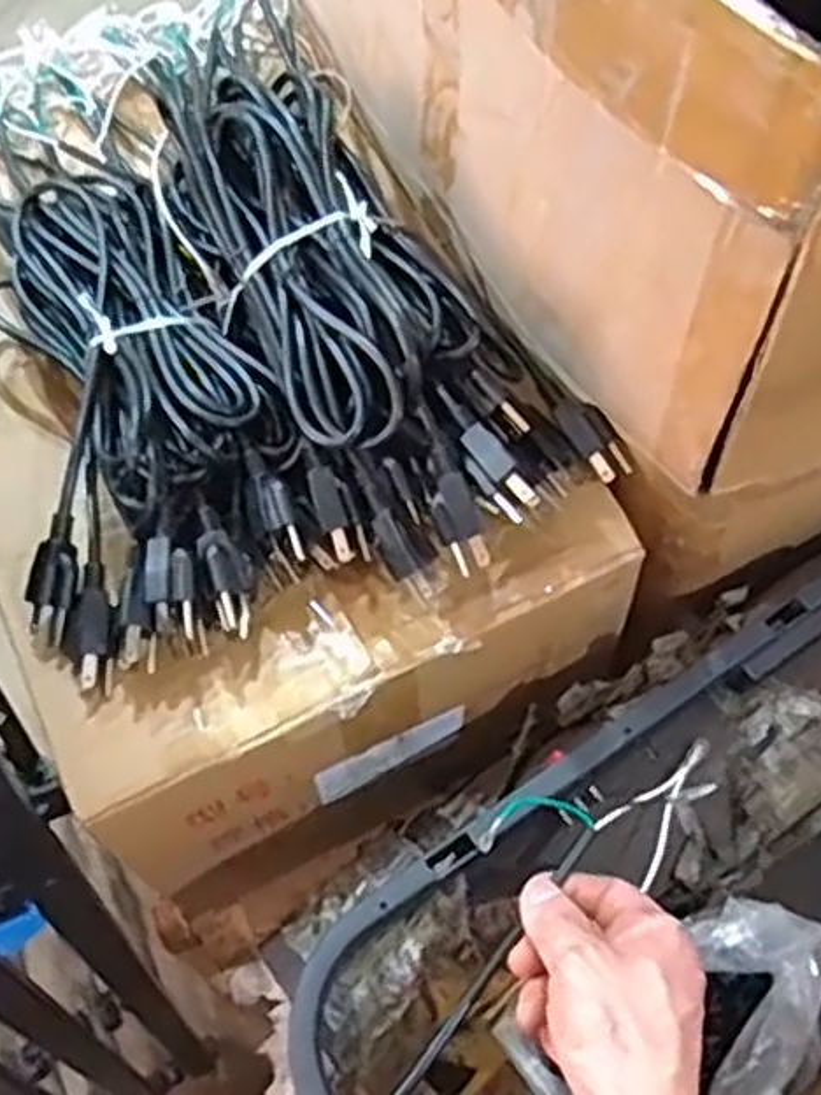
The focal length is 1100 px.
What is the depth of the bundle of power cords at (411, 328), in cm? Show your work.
Edge pixels: (215, 66), (521, 521)
Physical size ≈ 32.5 cm
Size in the image = √((521 - 215)² + (521 - 66)²) = 548 px
Depth = focal length · physical size / size in the image = 1100 · 32.5 / 548 = 65.2 cm
